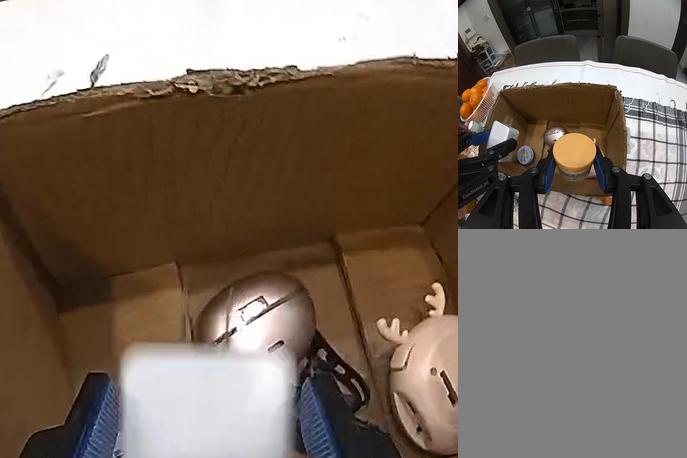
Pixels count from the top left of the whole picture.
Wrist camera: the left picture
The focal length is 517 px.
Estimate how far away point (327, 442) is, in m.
0.095
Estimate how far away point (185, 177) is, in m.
0.197
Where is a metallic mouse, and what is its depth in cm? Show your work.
Pixel: (258, 316)
Edge pixels: (212, 299), (316, 329)
Apparent size = √((316 - 212)² + (329 - 299)²) = 108 px
True size ≈ 5.4 cm
Distance = focal length × true size / apparent size = 517 × 5.4 / 108 = 25.9 cm
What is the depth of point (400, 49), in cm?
38.3
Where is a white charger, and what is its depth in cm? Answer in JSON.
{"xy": [207, 446], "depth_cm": 10.9}
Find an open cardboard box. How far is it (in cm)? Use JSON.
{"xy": [266, 140], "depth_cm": 18.5}
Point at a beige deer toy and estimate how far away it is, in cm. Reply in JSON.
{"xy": [446, 387], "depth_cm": 21.9}
